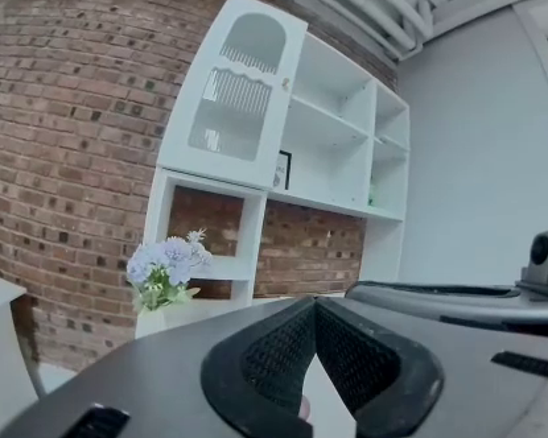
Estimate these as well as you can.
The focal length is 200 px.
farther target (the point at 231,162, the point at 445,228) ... the point at 445,228
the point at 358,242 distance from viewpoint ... 43.5 inches
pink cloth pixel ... not in frame
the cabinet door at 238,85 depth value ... 19.6 inches
